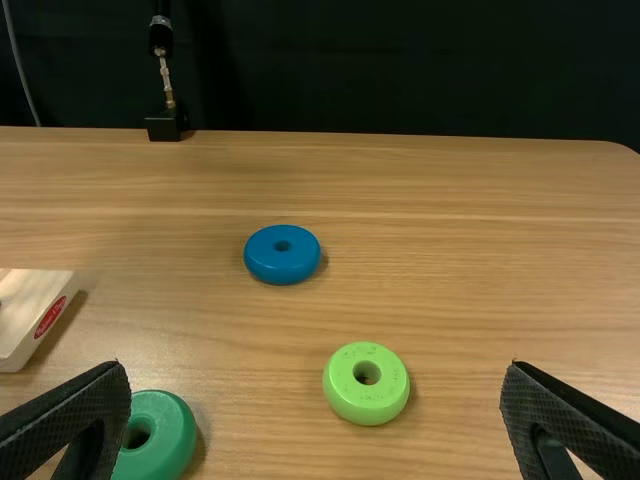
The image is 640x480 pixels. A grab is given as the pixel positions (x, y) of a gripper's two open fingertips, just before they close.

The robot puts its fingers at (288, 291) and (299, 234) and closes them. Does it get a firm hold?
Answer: Yes

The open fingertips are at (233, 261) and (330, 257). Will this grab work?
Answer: Yes

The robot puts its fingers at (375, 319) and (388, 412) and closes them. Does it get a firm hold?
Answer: No

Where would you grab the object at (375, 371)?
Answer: [[307, 376], [423, 403]]

